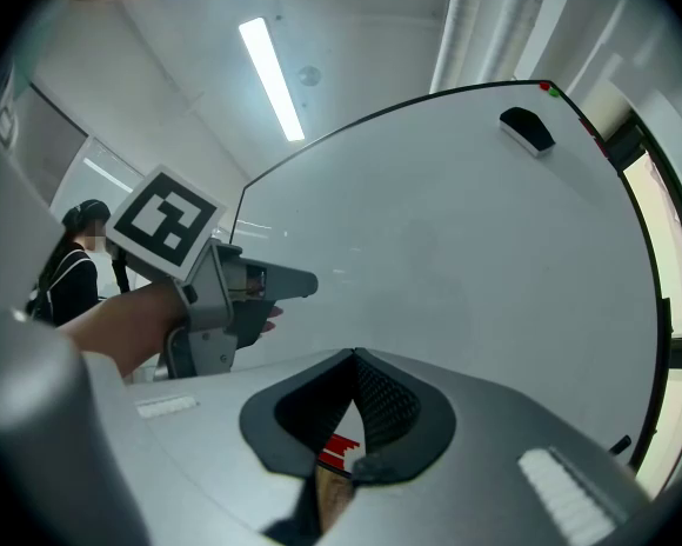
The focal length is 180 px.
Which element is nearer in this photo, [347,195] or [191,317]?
[191,317]

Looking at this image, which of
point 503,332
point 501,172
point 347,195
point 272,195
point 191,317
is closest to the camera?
point 191,317

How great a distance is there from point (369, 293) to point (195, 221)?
0.274m

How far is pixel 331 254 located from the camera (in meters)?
0.381

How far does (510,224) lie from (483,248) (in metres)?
0.064

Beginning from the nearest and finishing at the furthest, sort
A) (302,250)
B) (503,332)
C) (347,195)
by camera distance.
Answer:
(503,332) → (347,195) → (302,250)

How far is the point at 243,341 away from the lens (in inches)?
6.77

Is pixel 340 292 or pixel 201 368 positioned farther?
pixel 340 292

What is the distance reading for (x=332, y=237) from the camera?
0.388 metres

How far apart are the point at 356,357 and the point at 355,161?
44.3cm

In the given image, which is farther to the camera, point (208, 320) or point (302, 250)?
point (302, 250)

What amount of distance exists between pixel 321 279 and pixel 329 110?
213.7 cm

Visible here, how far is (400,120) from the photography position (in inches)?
13.64

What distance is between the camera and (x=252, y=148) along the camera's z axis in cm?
213.6

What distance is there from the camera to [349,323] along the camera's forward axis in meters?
0.328

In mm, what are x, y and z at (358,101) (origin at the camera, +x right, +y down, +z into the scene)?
(148, -1770, 1379)

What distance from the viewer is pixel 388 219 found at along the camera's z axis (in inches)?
12.65

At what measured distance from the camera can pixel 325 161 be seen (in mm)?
459

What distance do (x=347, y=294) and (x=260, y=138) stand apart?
2.708 m

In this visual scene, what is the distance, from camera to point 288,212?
49.7 centimetres

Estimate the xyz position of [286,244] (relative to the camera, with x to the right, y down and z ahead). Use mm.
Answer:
(-149, -77, 472)

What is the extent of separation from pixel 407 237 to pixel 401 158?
18.8 cm

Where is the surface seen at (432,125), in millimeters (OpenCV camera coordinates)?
(204, -336, 298)
